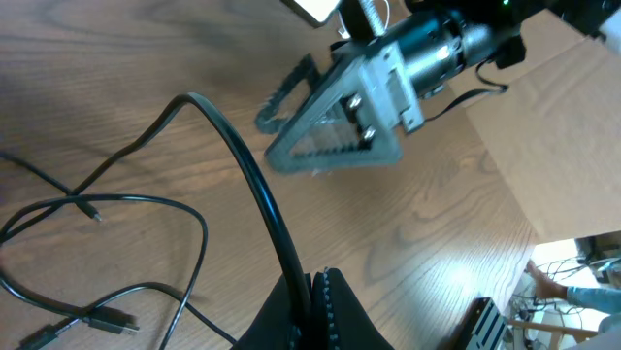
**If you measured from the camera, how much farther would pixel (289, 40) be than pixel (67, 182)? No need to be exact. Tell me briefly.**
Close to 25 cm.

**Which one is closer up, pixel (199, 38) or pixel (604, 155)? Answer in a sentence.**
The closer one is pixel (199, 38).

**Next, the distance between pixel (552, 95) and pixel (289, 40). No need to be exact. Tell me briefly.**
~60 cm

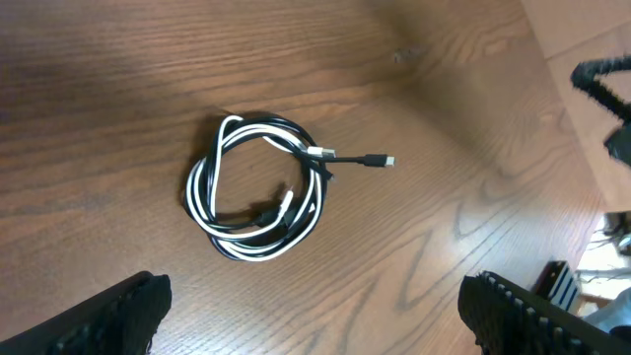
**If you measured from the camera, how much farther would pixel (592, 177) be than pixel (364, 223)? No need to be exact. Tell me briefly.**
Close to 41 cm.

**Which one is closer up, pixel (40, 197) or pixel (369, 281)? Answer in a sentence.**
The closer one is pixel (40, 197).

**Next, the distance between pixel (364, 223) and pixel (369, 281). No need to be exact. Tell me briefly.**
~6 cm

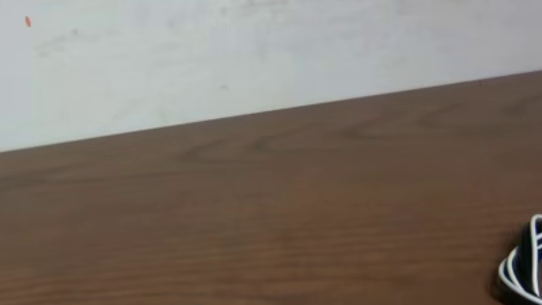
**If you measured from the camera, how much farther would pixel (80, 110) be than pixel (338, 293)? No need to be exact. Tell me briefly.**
Close to 26 cm.

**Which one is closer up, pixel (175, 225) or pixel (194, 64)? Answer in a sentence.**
The closer one is pixel (175, 225).

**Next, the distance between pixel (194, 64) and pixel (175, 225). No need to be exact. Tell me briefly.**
~26 cm

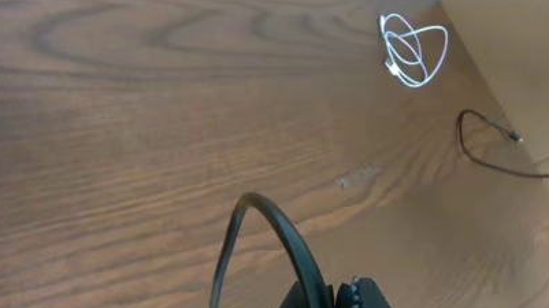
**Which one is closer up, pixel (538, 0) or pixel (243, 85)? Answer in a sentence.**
The closer one is pixel (243, 85).

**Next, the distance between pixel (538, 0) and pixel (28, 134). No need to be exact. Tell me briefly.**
~84 cm

